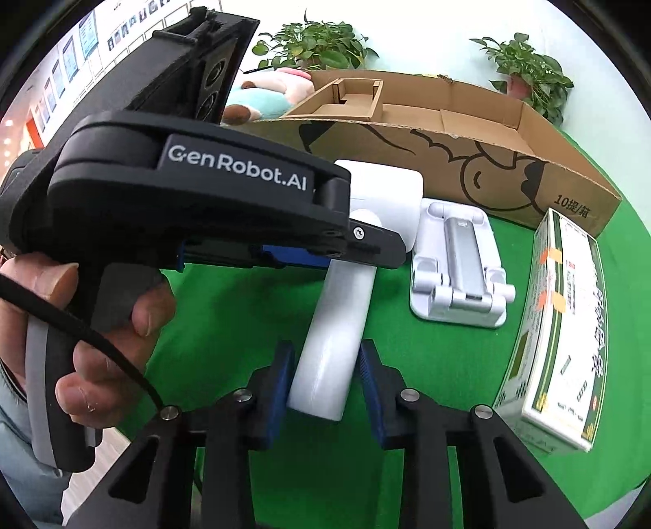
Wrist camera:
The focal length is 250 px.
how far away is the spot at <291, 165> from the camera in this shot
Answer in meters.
0.063 m
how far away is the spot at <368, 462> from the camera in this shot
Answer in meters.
0.093 m
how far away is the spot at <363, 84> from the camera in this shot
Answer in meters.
0.307 m
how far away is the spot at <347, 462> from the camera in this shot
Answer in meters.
0.094 m
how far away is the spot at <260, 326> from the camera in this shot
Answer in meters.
0.140 m
